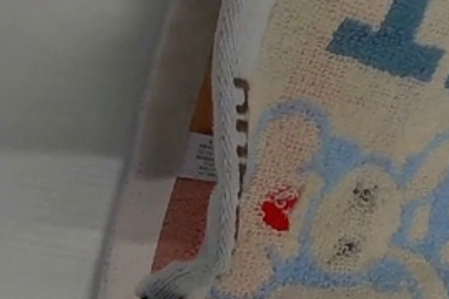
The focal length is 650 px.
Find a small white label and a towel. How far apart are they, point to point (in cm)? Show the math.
Small white label: at (197, 166), depth ≈ 18.4 cm
Towel: at (418, 127), depth ≈ 18.5 cm
Difference across the image ≈ 6.4 cm
Depth difference = 18.5 − 18.4 = 0.1 cm
Distance = √(difference across the image² + depth difference²) = √(6.4² + 0.1²) = 6.4 cm
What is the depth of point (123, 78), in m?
0.168
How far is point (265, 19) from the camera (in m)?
0.146
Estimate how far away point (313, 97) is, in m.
0.167
